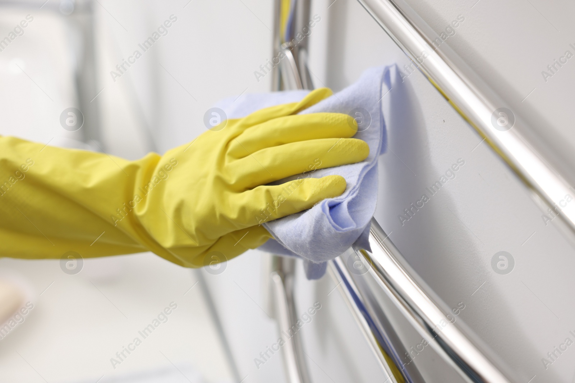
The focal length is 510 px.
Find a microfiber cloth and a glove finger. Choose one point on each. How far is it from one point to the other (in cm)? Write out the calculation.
Microfiber cloth: pixel (360, 177), depth ≈ 27.6 cm
Glove finger: pixel (294, 160), depth ≈ 29.2 cm
Gap across the image ≈ 3.7 cm
Depth gap = 29.2 − 27.6 = 1.6 cm
Total distance = √(gap across the image² + depth gap²) = √(3.7² + 1.6²) = 4.0 cm
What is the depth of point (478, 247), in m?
0.286
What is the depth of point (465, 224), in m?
0.293
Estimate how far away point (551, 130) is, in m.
0.236
